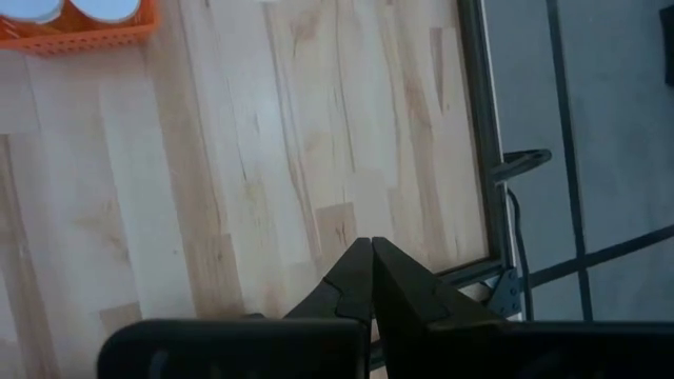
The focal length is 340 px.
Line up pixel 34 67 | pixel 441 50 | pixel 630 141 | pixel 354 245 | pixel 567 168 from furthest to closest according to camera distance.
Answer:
pixel 630 141 > pixel 567 168 > pixel 441 50 > pixel 34 67 > pixel 354 245

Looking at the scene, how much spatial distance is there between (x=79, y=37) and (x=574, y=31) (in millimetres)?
2123

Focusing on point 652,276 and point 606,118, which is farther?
point 652,276

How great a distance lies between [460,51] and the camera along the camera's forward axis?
16.94 inches

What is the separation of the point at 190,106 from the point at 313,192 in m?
0.144

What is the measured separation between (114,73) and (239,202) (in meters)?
0.156

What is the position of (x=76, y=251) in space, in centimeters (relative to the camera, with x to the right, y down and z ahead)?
(-22.1, 5.1, 28.5)

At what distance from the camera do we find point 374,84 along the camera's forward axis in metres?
0.387

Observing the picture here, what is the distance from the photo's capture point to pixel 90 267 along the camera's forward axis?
0.946ft

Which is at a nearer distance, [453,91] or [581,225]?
[453,91]

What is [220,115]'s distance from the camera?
0.327 m

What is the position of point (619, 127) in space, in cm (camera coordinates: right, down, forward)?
(152.9, -34.4, 183.4)

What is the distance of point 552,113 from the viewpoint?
5.405 ft

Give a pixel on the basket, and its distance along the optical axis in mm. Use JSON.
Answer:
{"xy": [85, 38], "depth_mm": 241}

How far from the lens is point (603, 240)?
1.794m

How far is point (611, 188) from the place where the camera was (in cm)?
181.4

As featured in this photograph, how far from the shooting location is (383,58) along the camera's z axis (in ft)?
1.282

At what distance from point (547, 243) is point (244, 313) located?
5.638ft
